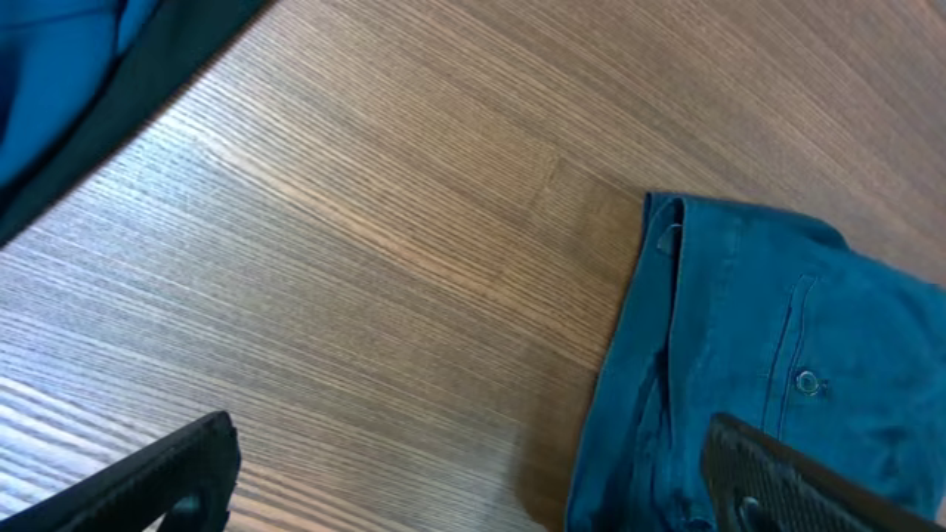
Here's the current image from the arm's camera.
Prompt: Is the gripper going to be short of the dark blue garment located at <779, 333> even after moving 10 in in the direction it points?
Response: no

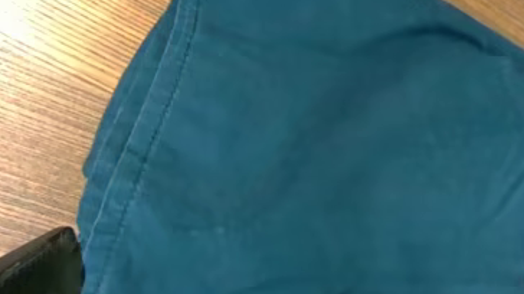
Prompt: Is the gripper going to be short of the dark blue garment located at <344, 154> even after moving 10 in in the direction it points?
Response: no

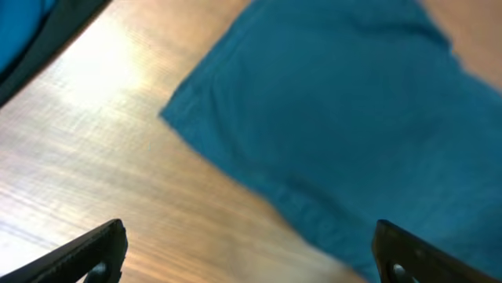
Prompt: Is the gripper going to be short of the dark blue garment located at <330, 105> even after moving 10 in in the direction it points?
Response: no

